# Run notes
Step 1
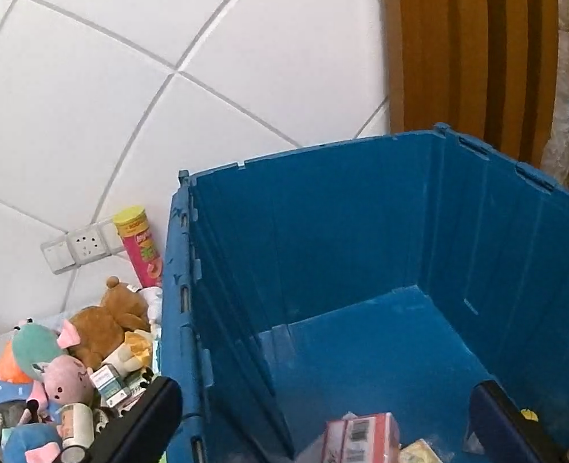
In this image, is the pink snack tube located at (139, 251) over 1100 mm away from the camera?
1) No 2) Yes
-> 1)
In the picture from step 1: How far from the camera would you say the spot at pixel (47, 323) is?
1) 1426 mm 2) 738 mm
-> 2)
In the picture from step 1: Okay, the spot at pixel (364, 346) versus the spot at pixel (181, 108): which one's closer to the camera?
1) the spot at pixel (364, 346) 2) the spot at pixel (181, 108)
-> 1)
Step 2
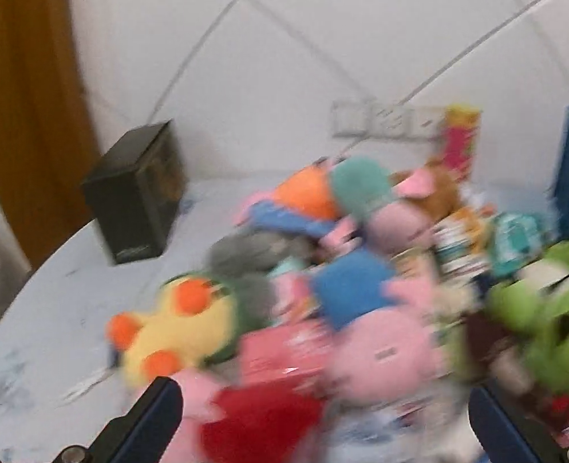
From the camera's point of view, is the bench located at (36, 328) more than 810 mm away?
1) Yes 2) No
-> 2)
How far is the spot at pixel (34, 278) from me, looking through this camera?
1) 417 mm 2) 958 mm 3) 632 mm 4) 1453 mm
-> 3)
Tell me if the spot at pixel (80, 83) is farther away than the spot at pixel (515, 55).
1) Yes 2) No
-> 1)
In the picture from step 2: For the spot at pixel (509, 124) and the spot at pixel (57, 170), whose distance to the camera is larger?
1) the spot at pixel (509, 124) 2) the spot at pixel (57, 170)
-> 2)
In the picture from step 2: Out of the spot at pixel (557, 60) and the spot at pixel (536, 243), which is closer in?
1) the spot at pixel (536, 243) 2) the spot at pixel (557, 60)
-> 1)
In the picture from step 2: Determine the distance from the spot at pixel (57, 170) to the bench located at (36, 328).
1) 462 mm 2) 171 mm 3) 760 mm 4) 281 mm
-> 1)
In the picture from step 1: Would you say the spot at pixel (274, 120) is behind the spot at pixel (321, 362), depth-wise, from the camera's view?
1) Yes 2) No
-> 1)
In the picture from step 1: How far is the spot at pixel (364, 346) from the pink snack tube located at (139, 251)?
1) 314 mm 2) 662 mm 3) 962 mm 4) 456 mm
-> 4)
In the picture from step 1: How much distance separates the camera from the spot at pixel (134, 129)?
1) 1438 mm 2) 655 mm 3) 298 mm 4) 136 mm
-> 2)
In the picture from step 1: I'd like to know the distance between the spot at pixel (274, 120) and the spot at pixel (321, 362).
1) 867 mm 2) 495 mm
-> 2)
